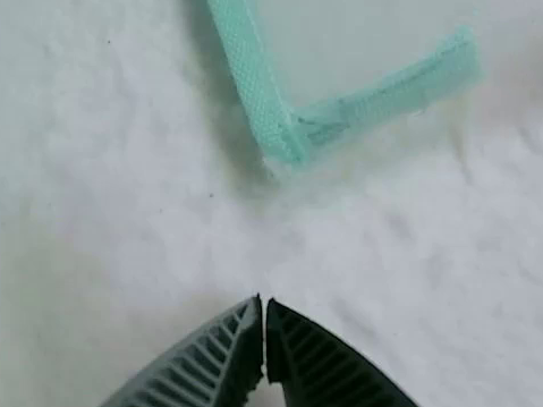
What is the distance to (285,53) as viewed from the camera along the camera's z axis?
6.27 inches

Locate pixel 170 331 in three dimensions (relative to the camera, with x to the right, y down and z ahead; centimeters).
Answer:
(-3.0, 3.8, 15.3)

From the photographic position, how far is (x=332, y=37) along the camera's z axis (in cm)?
15.6

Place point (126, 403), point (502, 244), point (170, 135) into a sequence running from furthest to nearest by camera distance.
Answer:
point (170, 135) > point (502, 244) > point (126, 403)

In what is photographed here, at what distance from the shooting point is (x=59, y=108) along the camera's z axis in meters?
0.176

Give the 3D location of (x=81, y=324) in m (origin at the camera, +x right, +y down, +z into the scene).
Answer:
(-0.059, 0.038, 0.161)

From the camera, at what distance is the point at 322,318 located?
0.468ft

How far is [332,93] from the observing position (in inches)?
6.02

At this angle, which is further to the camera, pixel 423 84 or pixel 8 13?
pixel 8 13

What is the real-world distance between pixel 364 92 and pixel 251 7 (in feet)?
0.155

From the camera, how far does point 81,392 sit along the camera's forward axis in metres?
0.157

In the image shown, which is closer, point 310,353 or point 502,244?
point 310,353

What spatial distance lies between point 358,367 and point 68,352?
10.1cm

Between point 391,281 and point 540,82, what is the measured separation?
6.8 cm

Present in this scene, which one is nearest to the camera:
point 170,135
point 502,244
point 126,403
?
point 126,403

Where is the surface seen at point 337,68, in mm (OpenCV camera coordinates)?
(20, -40, 154)

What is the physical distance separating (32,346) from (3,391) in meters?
0.017

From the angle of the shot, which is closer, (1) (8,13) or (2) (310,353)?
(2) (310,353)

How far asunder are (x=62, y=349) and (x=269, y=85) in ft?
0.338

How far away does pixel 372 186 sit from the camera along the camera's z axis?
14.5 centimetres

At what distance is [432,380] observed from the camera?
13.2cm

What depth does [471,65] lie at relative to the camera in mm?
142

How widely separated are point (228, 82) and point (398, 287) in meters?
0.082
